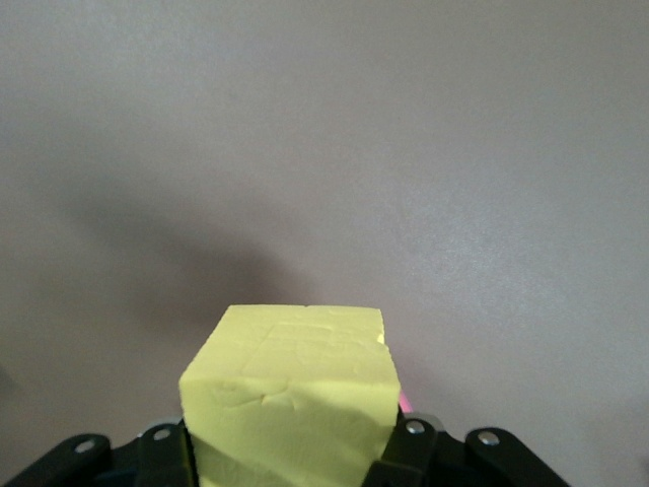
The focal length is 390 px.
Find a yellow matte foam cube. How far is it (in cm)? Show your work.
Pixel: (289, 390)
Endpoints: (181, 396), (398, 396)
Apparent size = 398 - 181 = 217 px
Real size ≈ 5.8 cm
Depth = focal length × real size / apparent size = 390 × 5.8 / 217 = 10.4 cm
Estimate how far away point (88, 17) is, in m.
0.26
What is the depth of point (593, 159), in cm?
26.8
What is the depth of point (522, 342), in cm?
27.8
